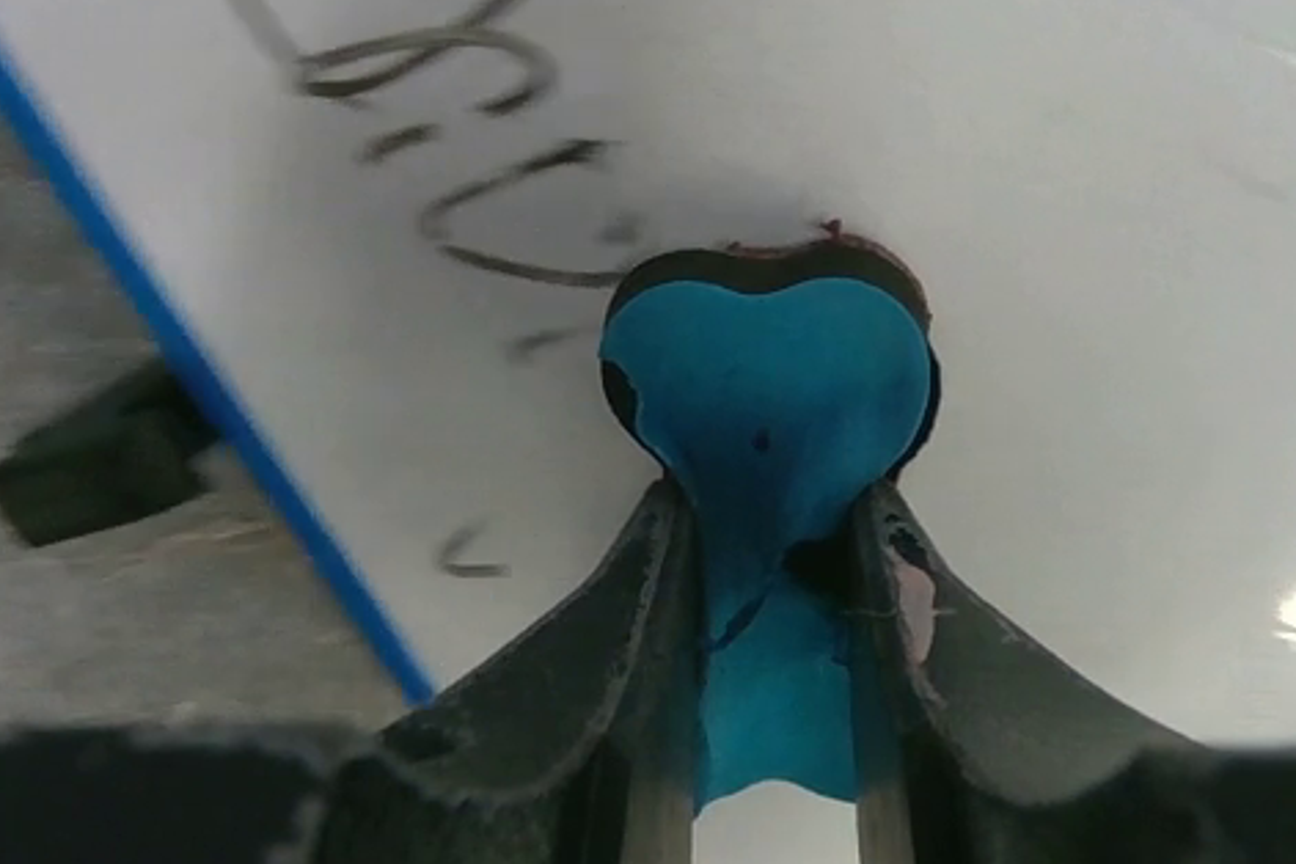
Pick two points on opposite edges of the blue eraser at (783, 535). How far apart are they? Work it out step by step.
Physical size ≈ 6.6 cm
Edge pixels: (759, 255), (805, 787)
Size in the image = sqrt((805 - 759)^2 + (787 - 255)^2) = 534 px
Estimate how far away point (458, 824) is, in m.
0.032
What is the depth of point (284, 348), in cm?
16.2
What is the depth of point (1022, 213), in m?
0.152
